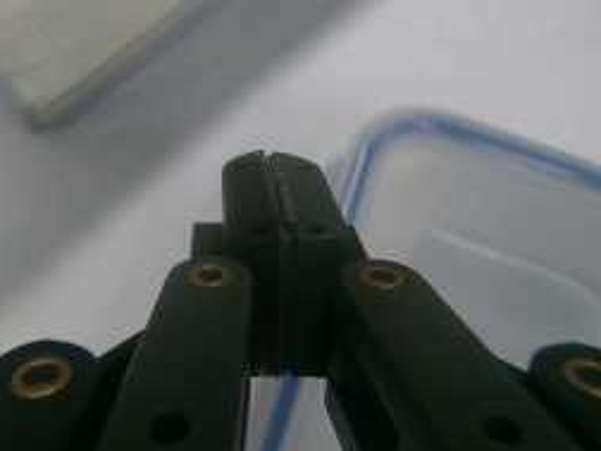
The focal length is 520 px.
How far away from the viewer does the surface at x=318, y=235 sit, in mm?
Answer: Roughly 88 mm
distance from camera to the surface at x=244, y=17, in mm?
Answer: Roughly 214 mm
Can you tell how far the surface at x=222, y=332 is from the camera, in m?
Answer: Roughly 0.067 m
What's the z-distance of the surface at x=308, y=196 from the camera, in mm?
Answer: Roughly 101 mm
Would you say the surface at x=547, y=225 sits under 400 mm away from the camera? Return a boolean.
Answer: True
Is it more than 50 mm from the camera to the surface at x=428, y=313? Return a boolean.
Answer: True
